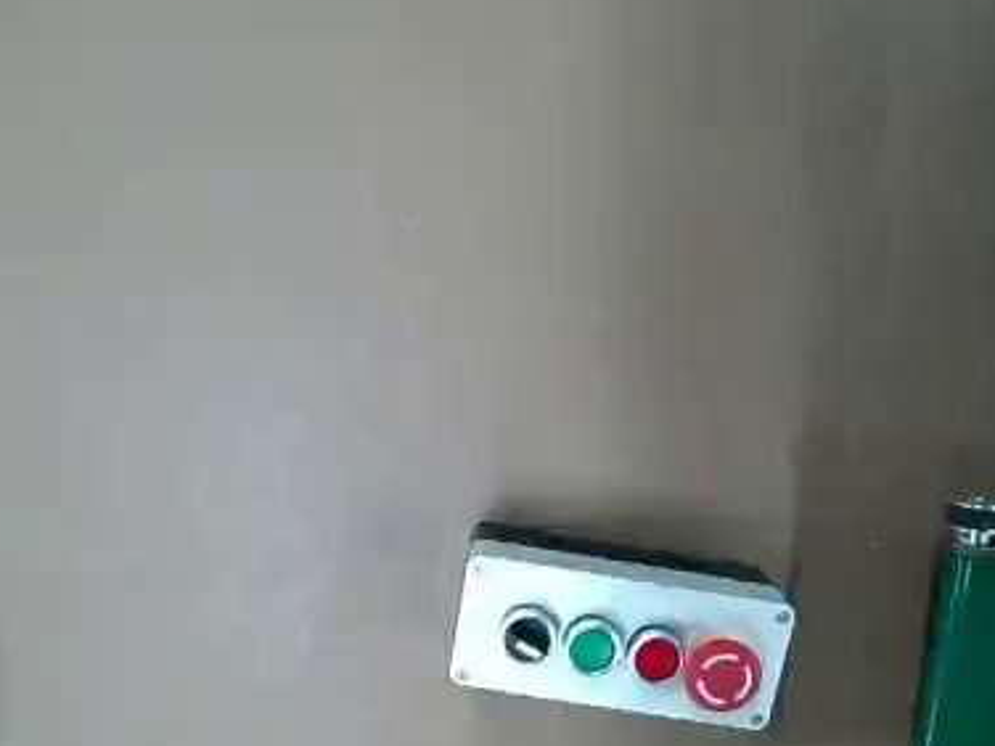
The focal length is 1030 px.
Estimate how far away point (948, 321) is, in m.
0.556
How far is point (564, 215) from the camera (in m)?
0.540
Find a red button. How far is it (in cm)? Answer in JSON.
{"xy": [726, 673], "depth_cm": 51.2}
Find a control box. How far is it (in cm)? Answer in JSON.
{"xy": [567, 620], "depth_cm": 52.4}
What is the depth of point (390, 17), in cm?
51.4
